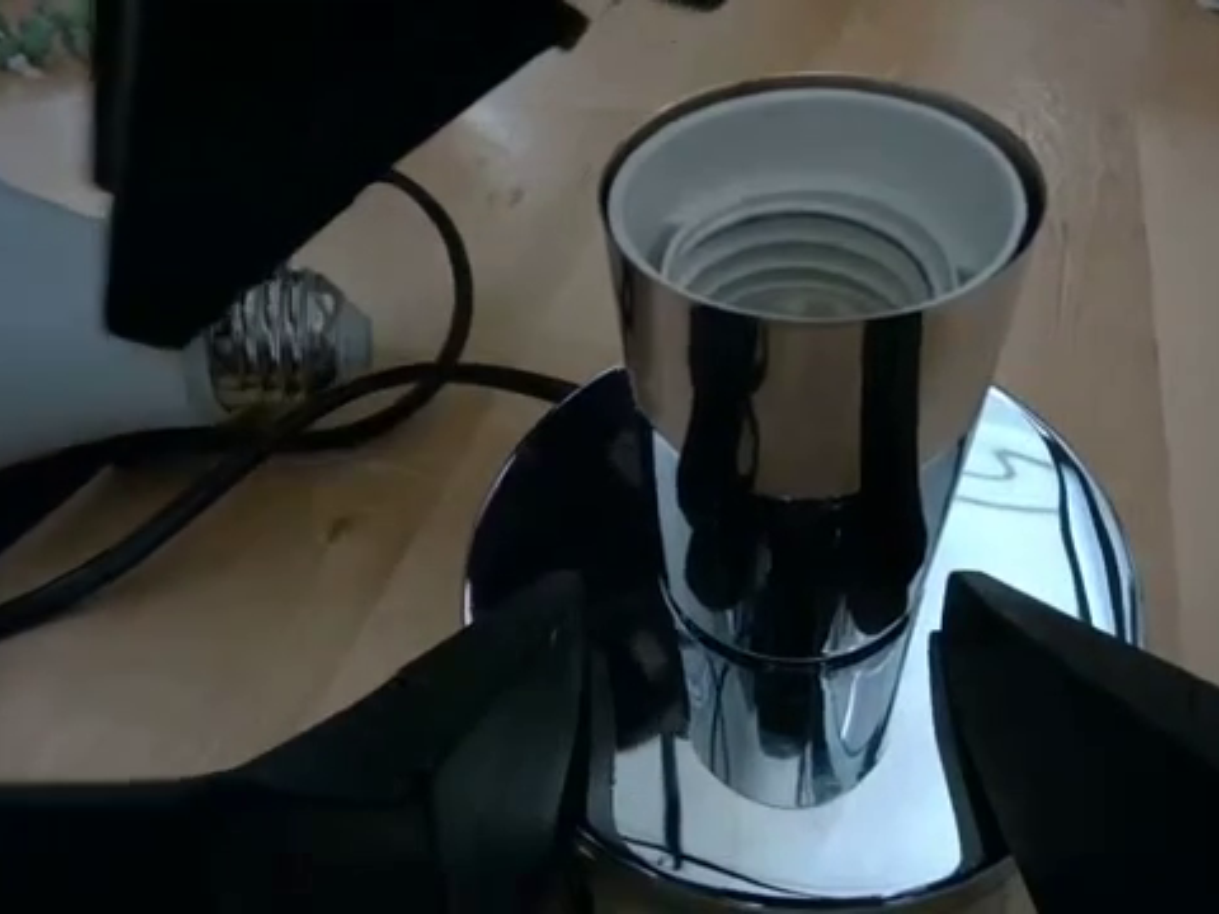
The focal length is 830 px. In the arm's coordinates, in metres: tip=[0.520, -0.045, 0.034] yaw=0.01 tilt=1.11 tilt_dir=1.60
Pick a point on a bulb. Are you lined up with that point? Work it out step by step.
Bulb: pixel (3, 382)
Spot straight below the gripper: (760, 605)
Offset right in the image ~ -0.125 m
Offset up in the image ~ 0.042 m
Image right, in the arm's axes = (cos(yaw), sin(yaw)) = (cos(0.01), sin(0.01)) = (1.000, 0.010)
Image up, in the arm's axes = (-sin(yaw), cos(yaw)) = (-0.010, 1.000)
Move = offset right * image right + offset up * image up = -0.125 * (1.000, 0.010) + 0.042 * (-0.010, 1.000) = (-0.125, 0.041) m
Goal = tip + move = (0.520, -0.045) + (-0.125, 0.041) = (0.395, -0.004) m
Distance to move = sqrt((-0.125)**2 + 0.041**2) = 0.132 m
Lined up (within 0.02 m)? 0.132 >= 0.02, so no
